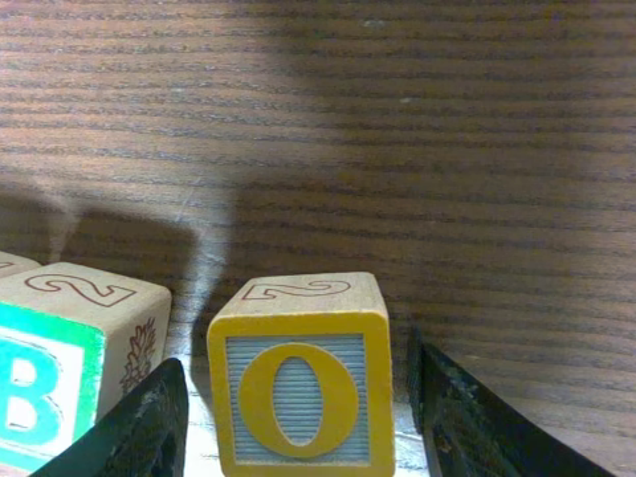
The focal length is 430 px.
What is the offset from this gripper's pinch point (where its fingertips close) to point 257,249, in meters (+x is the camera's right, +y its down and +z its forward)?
(-0.007, -0.032, 0.003)

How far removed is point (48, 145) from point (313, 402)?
0.277ft

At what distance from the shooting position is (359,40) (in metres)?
0.09

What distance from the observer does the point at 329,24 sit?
0.09m

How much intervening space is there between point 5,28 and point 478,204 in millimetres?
115

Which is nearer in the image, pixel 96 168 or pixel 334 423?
pixel 334 423

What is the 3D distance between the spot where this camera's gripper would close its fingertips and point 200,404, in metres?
0.03

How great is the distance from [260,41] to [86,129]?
0.04 m

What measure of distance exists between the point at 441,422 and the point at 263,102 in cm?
7.5

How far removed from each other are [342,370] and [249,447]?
0.82 inches

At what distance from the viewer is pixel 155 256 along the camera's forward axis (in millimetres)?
99

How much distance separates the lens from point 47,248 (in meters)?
0.10

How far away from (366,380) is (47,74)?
9.7 centimetres

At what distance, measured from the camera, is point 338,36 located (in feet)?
0.30

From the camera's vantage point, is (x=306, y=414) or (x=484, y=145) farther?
(x=484, y=145)

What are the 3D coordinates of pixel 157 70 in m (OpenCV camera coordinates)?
(-0.036, -0.038, 0.094)

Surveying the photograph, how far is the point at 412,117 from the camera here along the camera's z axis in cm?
9.3

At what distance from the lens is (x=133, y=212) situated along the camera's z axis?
9.8cm

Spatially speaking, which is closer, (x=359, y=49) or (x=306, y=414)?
(x=306, y=414)

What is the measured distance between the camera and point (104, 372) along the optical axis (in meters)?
0.07

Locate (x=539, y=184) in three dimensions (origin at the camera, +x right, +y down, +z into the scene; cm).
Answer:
(4.7, -1.1, 9.4)

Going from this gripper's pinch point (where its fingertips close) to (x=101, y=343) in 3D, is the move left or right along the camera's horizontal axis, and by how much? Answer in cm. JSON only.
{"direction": "left", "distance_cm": 3.0}

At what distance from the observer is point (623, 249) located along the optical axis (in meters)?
0.09

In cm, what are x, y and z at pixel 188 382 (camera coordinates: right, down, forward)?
(-3.1, 3.5, 10.3)
